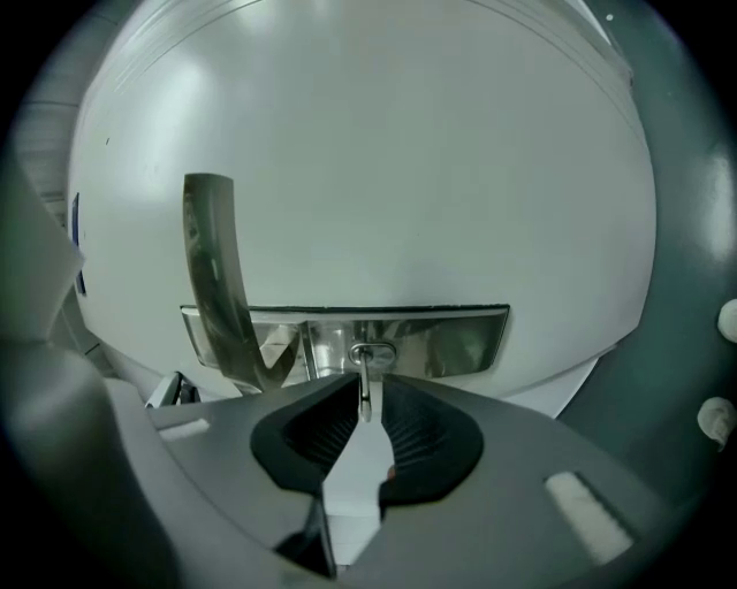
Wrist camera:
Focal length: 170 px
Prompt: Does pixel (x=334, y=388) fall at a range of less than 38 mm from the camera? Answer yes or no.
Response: No.

